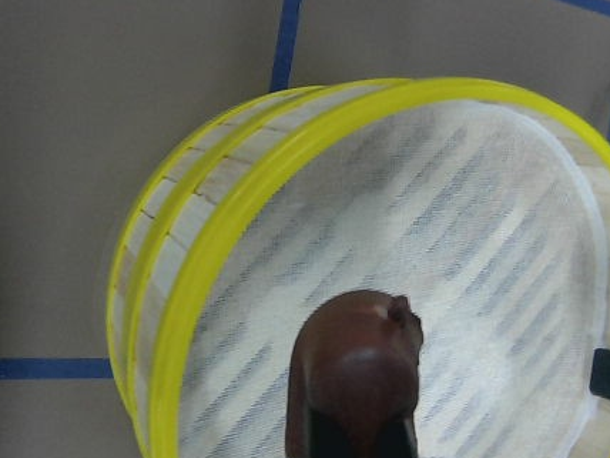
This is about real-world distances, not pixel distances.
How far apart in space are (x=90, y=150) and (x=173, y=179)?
1.89 inches

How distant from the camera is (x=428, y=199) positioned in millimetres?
277

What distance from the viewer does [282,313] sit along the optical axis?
25.9cm

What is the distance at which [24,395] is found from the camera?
1.013ft

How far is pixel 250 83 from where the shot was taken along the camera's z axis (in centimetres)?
32.7

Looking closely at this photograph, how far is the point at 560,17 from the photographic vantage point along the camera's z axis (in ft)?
1.316

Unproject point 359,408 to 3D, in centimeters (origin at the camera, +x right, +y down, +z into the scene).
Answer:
(1.2, 3.8, 14.1)

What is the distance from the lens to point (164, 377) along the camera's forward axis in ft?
0.690

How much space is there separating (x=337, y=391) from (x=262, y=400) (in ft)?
0.418

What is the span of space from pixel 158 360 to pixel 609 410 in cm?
21.3

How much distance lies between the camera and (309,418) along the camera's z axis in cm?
14.7

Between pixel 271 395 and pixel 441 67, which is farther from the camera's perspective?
pixel 441 67

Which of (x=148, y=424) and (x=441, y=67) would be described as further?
(x=441, y=67)

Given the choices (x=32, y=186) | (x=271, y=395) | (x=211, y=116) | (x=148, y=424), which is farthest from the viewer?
(x=211, y=116)

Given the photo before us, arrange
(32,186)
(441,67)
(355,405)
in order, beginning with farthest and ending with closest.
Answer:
(441,67)
(32,186)
(355,405)

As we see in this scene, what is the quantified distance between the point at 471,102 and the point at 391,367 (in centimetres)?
14.6

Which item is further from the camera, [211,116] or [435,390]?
[211,116]

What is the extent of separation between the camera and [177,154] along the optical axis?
0.303 metres

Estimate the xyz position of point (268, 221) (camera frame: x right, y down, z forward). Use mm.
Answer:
(-14, -3, 249)

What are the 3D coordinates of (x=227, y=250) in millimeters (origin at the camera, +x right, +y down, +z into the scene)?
(-24, 7, 206)

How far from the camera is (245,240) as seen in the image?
0.808 feet

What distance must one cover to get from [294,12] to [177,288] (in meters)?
0.181

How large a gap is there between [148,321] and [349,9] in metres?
0.201
